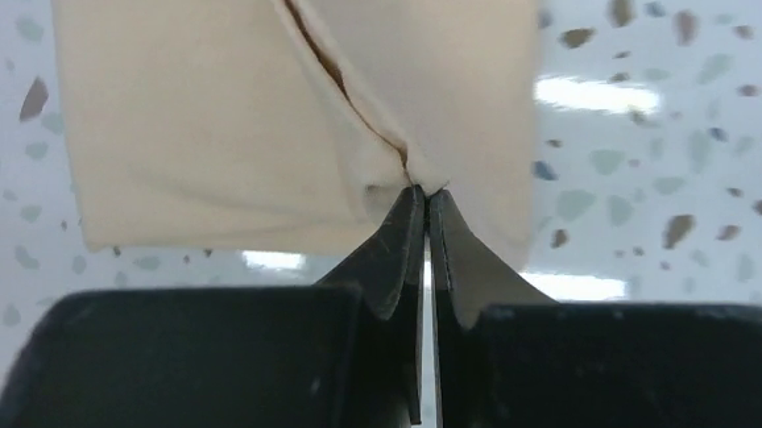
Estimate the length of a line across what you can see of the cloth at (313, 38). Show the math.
True span ≈ 26.4 cm
Edges: (58, 38), (533, 38)
Apparent span = 533 − 58 = 475 px
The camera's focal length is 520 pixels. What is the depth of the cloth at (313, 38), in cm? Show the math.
Distance = focal length × true span ÷ apparent span = 520 × 26.4 ÷ 475 = 28.9 cm
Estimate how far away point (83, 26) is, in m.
0.281
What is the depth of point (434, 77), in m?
0.294
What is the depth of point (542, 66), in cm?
30.7
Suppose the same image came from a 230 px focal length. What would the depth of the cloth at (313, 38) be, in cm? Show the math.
Distance = focal length × true span ÷ apparent span = 230 × 26.4 ÷ 475 = 12.8 cm
